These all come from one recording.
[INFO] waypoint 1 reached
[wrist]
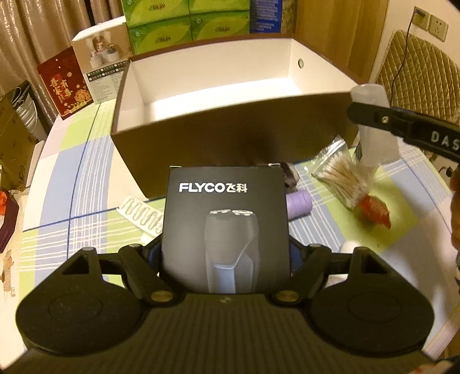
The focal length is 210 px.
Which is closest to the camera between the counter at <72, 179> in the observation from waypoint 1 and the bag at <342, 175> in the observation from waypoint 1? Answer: the bag
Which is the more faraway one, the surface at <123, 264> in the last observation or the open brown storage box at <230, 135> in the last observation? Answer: the open brown storage box at <230, 135> in the last observation
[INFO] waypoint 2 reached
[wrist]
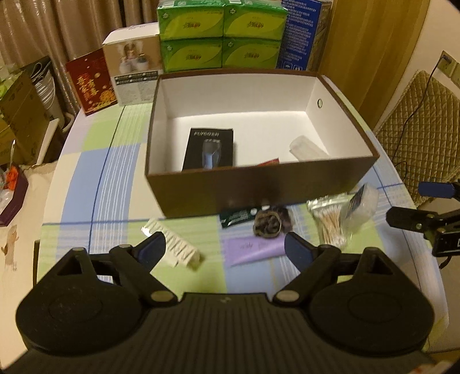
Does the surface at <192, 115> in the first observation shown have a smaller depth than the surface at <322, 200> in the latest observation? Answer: yes
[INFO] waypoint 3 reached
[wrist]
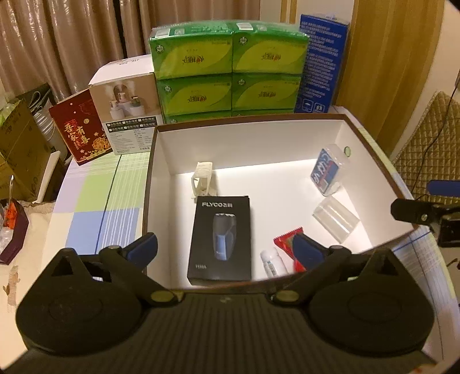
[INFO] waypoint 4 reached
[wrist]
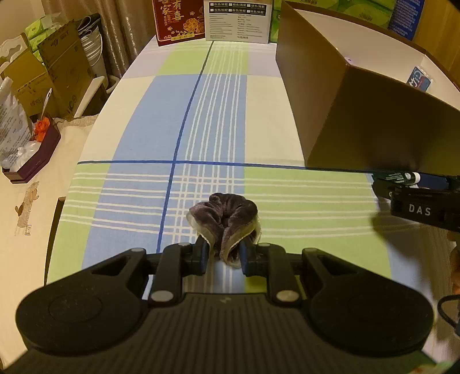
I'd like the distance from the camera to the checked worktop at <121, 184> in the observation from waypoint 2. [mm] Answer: about 370 mm
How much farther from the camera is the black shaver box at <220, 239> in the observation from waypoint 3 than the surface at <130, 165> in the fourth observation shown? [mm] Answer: 62 mm
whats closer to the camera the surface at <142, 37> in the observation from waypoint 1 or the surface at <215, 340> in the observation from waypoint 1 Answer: the surface at <215, 340> in the observation from waypoint 1
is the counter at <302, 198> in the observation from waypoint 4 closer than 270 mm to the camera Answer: yes
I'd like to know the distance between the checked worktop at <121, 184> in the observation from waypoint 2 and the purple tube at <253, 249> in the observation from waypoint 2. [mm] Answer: about 265 mm
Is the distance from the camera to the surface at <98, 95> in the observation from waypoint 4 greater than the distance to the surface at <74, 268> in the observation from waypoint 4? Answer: yes
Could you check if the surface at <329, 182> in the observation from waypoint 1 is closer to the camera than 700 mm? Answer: yes
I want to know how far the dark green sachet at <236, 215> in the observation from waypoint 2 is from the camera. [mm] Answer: about 342 mm
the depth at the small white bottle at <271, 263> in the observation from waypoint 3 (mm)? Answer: about 294 mm
